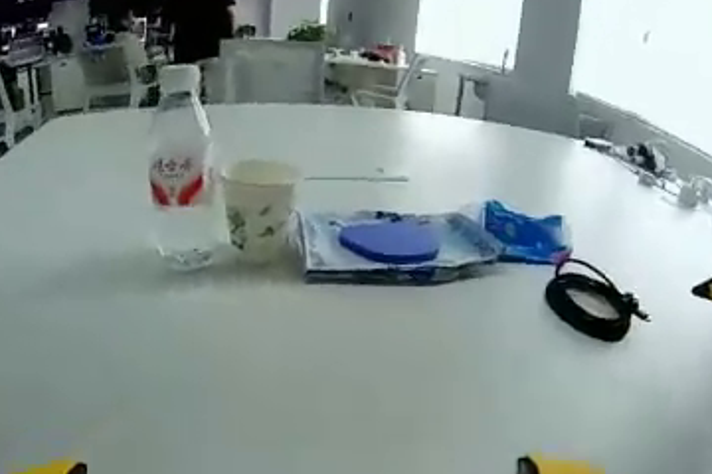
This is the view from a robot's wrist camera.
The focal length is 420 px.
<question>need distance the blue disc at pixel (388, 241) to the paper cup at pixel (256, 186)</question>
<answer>About 15.2 cm.</answer>
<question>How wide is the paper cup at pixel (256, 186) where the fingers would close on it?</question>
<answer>About 5.7 cm.</answer>
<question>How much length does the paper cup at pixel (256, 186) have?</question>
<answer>About 9.6 cm.</answer>
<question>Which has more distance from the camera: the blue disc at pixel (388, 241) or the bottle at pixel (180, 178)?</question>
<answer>The blue disc.</answer>
